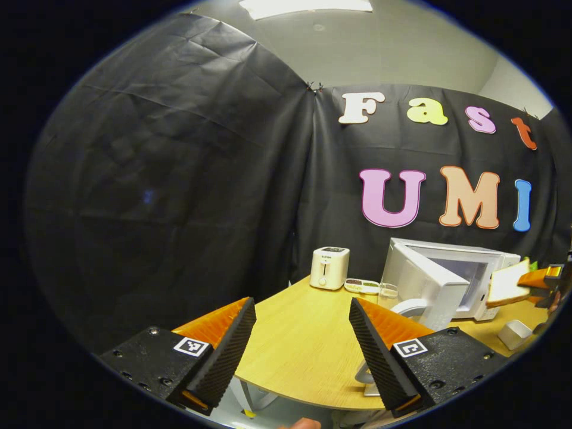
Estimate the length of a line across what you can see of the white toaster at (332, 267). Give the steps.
Physical size ~ 13.2 cm
Edge pixels: (312, 265), (347, 270)
Size in the image = sqrt((347 - 312)**2 + (270 - 265)**2) = 35 px
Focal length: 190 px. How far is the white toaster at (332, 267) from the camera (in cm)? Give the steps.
Depth = focal length * physical size / size in the image = 190 * 13.2 / 35 = 71.7 cm
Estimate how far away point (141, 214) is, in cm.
34.2
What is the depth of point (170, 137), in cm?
37.9
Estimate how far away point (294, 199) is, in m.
0.926
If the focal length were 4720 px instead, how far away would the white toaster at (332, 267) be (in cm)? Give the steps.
Depth = focal length * physical size / size in the image = 4720 * 13.2 / 35 = 1780.1 cm
